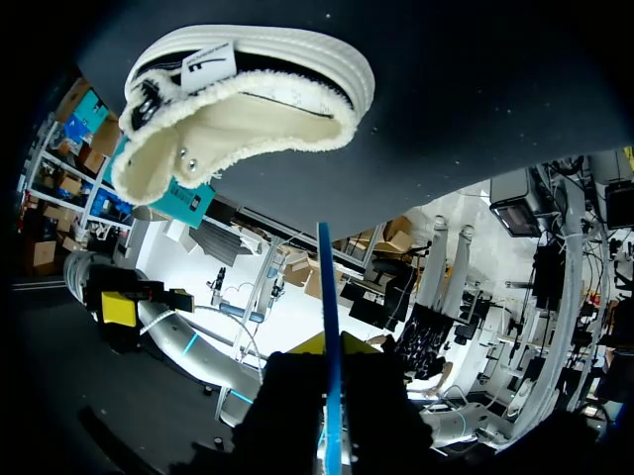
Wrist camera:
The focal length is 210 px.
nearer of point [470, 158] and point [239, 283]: point [470, 158]
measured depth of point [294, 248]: 1.4 meters
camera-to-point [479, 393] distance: 3.4 meters
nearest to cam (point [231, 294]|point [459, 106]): point [459, 106]
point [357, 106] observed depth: 0.1 meters
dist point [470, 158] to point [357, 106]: 0.1 meters
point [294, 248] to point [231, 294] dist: 2.2 meters
